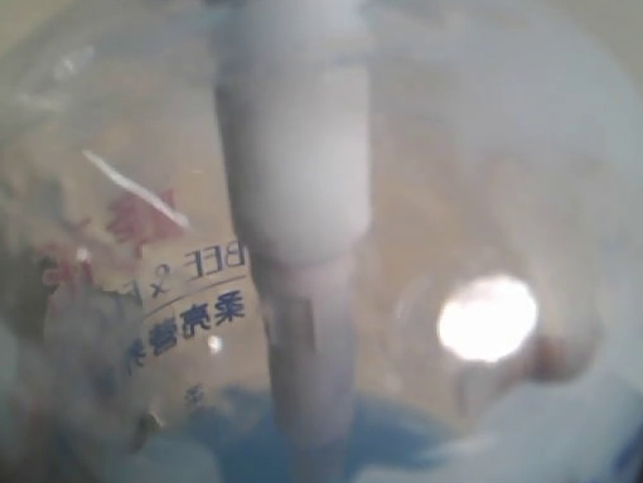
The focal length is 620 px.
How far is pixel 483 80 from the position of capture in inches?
13.36

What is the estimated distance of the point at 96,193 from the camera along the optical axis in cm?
26.1

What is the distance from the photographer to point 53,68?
1.031 ft

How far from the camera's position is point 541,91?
1.125 ft

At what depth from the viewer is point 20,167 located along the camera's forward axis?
26.6 cm

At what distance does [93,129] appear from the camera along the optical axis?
0.934ft

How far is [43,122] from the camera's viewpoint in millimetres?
284

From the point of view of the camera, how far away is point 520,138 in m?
0.330
